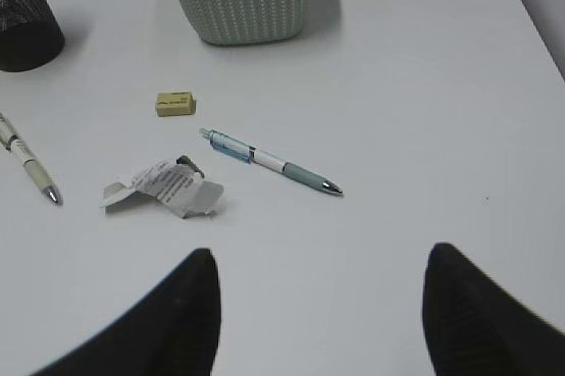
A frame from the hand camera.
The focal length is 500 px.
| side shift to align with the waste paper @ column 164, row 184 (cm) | 11.9 to the left |
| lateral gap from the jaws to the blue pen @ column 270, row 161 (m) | 0.040 to the left |
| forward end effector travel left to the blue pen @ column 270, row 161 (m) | 0.304 |
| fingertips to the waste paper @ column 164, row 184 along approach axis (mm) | 259 |
